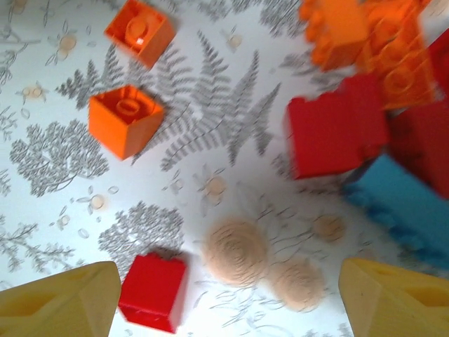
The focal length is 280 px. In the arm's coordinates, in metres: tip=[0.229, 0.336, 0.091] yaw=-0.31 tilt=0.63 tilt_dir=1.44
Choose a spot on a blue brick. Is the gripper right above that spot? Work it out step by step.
Blue brick: pixel (407, 203)
Going straight down, the gripper lands at: (245, 248)
Error right in the picture ≈ 0.082 m
Error up in the picture ≈ 0.023 m
Picture right, in the arm's axes = (cos(yaw), sin(yaw)) = (cos(-0.31), sin(-0.31)) = (0.952, -0.305)
Picture up, in the arm's axes = (-sin(yaw), cos(yaw)) = (0.305, 0.952)
Move = error right * picture right + error up * picture up = 0.082 * (0.952, -0.305) + 0.023 * (0.305, 0.952) = (0.085, -0.003) m
New position = tip + move = (0.229, 0.336) + (0.085, -0.003) = (0.314, 0.333) m
Distance to move = sqrt(0.085^2 + (-0.003)^2) = 0.085 m
Lined up (within 0.02 m)? 0.085 >= 0.02, so no
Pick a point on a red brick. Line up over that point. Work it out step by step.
Red brick: pixel (152, 291)
Going straight down, the gripper lands at: (245, 248)
Error right in the picture ≈ -0.049 m
Error up in the picture ≈ -0.021 m
Picture right, in the arm's axes = (cos(yaw), sin(yaw)) = (cos(-0.31), sin(-0.31)) = (0.952, -0.305)
Picture up, in the arm's axes = (-sin(yaw), cos(yaw)) = (0.305, 0.952)
Move = error right * picture right + error up * picture up = -0.049 * (0.952, -0.305) + (-0.021) * (0.305, 0.952) = (-0.053, -0.005) m
New position = tip + move = (0.229, 0.336) + (-0.053, -0.005) = (0.176, 0.331) m
Distance to move = sqrt((-0.053)^2 + (-0.005)^2) = 0.053 m
Lined up already (within 0.02 m)? 0.053 >= 0.02, so no
